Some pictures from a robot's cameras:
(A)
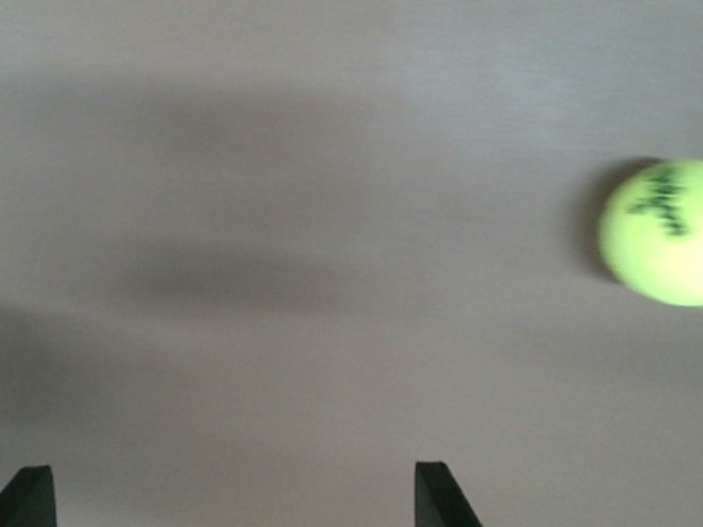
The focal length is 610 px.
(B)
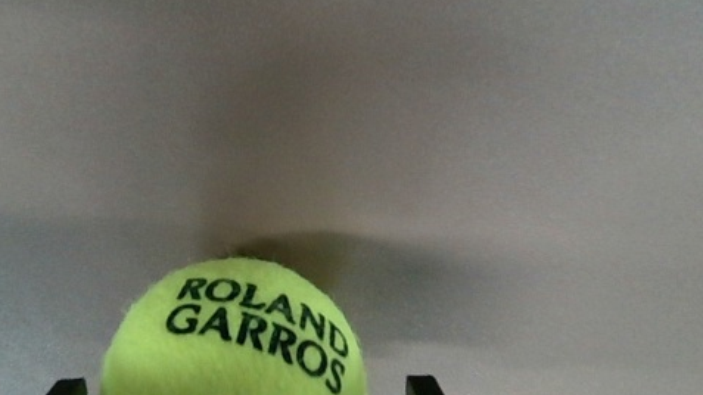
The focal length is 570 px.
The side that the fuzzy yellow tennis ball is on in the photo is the left.
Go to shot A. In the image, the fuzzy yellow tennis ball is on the right.
